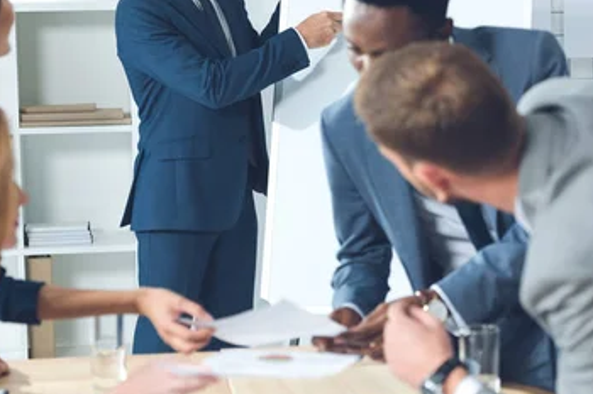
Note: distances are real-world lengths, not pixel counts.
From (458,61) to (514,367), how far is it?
2.56 ft

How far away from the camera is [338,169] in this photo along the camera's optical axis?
2465 millimetres

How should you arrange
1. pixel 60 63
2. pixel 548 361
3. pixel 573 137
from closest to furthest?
pixel 573 137, pixel 548 361, pixel 60 63

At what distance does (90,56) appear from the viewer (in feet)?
14.1

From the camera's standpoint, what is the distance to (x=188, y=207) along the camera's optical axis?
11.7 ft

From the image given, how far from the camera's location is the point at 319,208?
11.7 ft

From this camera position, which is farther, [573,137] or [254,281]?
[254,281]

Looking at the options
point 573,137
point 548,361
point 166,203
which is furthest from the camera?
point 166,203

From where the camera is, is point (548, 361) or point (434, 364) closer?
point (434, 364)

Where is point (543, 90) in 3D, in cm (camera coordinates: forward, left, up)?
(165, -32, 14)

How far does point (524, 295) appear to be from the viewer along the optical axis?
1.39m

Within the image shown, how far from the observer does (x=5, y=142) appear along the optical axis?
1.65 meters

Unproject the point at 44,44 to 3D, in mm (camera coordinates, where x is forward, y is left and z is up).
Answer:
(4267, 828, 503)

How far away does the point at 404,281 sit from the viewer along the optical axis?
343 cm

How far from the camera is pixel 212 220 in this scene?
3.60 meters

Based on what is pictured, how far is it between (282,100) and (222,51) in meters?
0.22

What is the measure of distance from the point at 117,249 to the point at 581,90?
269cm

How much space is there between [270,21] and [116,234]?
94 centimetres

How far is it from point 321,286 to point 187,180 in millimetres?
472

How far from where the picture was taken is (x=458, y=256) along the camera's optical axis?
2385 millimetres

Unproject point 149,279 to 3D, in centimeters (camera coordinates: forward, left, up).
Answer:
(358, 40, -23)

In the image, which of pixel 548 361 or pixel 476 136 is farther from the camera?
pixel 548 361

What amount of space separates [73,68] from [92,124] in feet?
0.90
